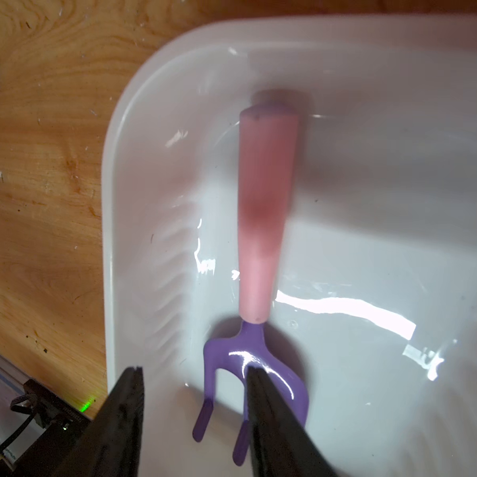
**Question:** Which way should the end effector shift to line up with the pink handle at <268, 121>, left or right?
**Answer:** right

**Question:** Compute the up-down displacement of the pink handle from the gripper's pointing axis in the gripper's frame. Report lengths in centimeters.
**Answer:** up 7.7 cm

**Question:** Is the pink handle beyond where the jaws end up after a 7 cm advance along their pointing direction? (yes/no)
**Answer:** no

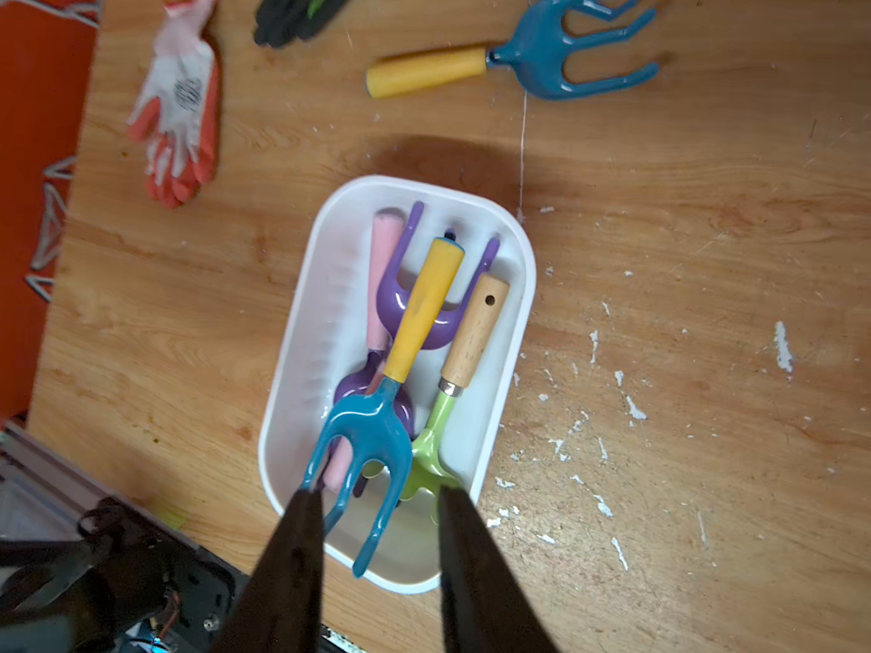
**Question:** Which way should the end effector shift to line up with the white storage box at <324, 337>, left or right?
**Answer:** left

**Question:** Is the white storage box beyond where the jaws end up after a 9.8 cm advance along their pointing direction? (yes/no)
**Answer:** yes

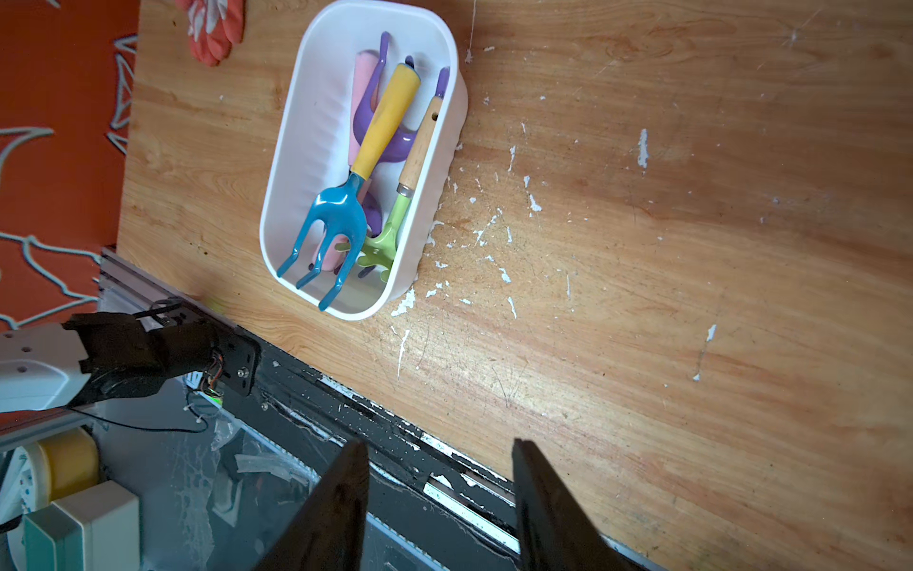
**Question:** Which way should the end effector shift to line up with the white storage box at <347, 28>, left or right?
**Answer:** left

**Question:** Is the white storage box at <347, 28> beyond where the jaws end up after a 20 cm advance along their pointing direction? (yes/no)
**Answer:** yes

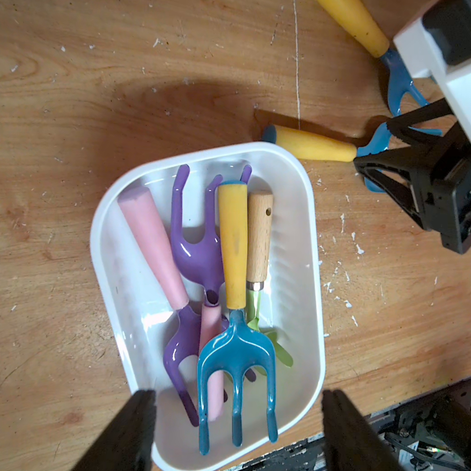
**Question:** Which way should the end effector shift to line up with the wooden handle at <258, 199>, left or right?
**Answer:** right

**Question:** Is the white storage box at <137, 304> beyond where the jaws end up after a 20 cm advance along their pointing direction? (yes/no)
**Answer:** no

